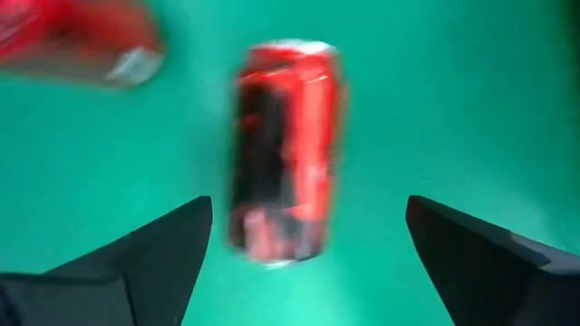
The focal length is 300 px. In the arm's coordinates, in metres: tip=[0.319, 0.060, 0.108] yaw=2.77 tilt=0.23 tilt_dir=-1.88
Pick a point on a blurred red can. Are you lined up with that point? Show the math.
Blurred red can: at (285, 148)
Where the gripper would land: (310, 185)
Offset right in the picture ≈ -0.013 m
Offset up in the picture ≈ 0.020 m
Picture right, in the arm's axes = (cos(yaw), sin(yaw)) = (cos(2.77), sin(2.77)) = (-0.932, 0.363)
Picture up, in the arm's axes = (-sin(yaw), cos(yaw)) = (-0.363, -0.932)
Move = offset right × picture right + offset up × picture up = -0.013 × (-0.932, 0.363) + 0.020 × (-0.363, -0.932) = (0.005, -0.023) m
Target = tip + move = (0.319, 0.060) + (0.005, -0.023) = (0.324, 0.037) m
Distance to move = √(0.005² + (-0.023)²) = 0.024 m
Lined up (within 0.02 m)? 0.024 ≥ 0.02, so no
